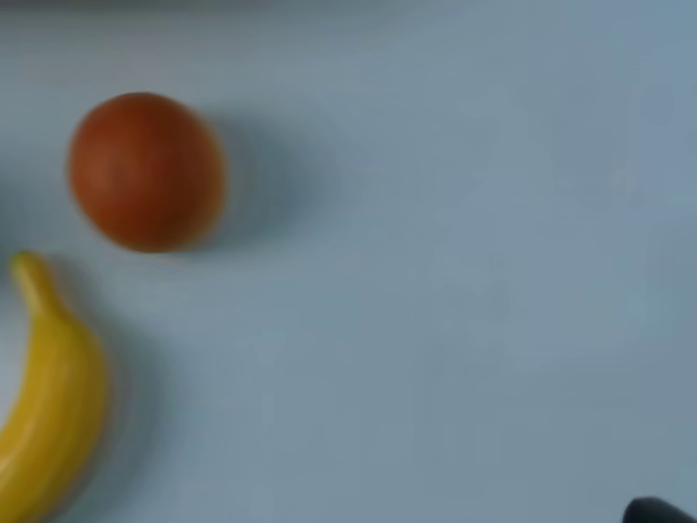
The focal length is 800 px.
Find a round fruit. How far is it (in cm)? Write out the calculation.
Location: (146, 162)
Opposite edges: (89, 113), (207, 231)
Size in pixels = sqrt((207 - 89)^2 + (231 - 113)^2) = 167 px
True size ≈ 6.8 cm
Distance = focal length * true size / size in pixels = 800 * 6.8 / 167 = 32.6 cm
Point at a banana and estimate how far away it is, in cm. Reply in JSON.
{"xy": [28, 469], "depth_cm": 33.8}
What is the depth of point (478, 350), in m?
0.38
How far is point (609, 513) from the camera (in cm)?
38.5
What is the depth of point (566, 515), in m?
0.38
